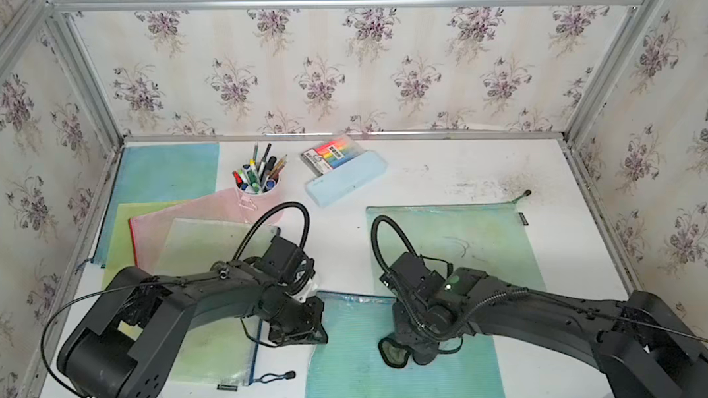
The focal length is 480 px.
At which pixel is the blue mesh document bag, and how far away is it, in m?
(145, 174), 1.160 m
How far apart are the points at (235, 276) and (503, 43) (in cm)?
80.8
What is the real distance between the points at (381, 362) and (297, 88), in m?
0.663
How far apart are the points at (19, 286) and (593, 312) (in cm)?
94.9
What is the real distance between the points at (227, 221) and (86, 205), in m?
0.371
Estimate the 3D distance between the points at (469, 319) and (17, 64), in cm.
84.7
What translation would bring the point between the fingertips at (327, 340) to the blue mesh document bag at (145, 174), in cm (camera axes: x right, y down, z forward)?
-44.2, -31.2, 26.9
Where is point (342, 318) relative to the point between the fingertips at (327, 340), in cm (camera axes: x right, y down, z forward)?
2.7, -3.3, 2.5
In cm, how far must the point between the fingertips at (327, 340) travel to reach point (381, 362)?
10.5
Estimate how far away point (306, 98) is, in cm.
119.7
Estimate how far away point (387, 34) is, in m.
1.083
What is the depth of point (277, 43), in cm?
108.7
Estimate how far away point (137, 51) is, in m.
1.084
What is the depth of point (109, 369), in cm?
46.4
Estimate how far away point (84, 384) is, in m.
0.470
